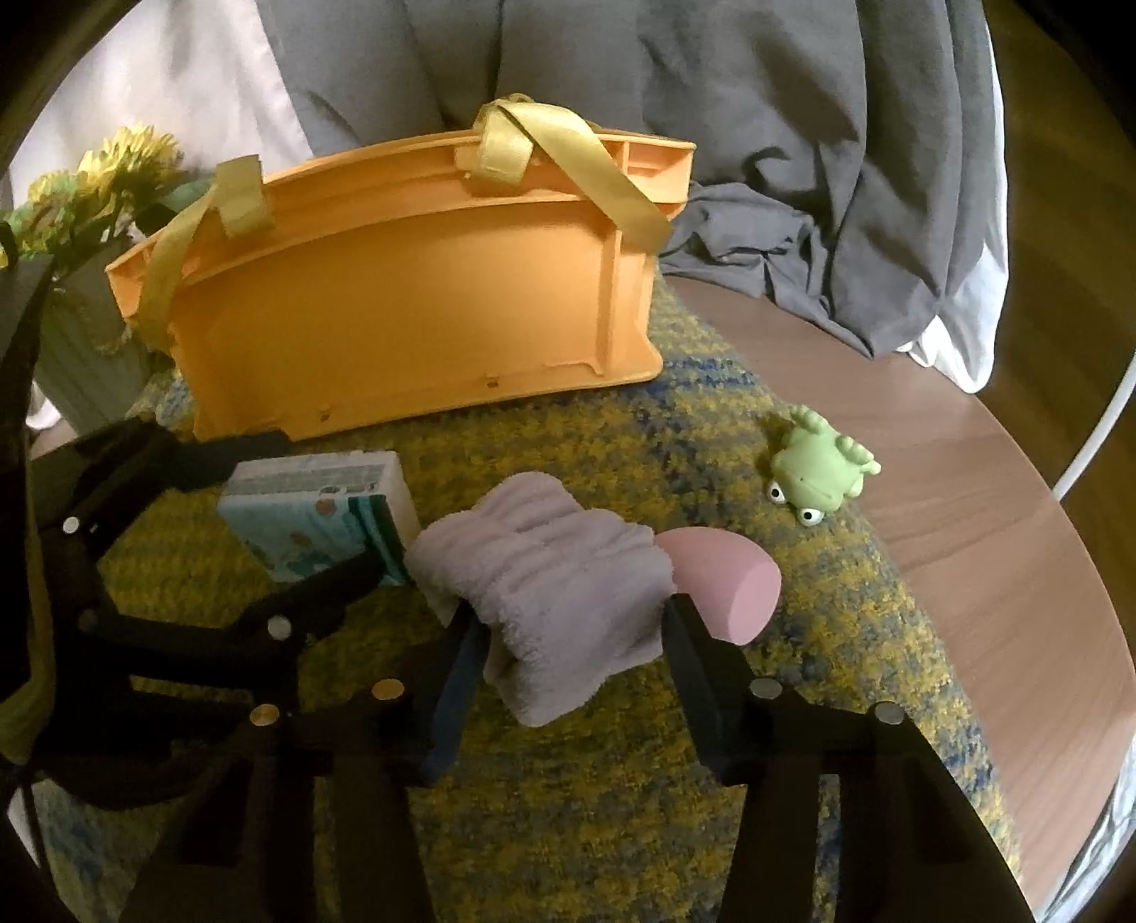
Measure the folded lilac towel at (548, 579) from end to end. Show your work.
Real size ~ 6.7 cm
Edges: (490, 489), (611, 675)
Size in the image = sqrt((611 - 490)**2 + (675 - 489)**2) = 222 px
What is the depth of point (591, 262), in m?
0.189
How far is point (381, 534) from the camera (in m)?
0.132
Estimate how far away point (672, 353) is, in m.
0.273
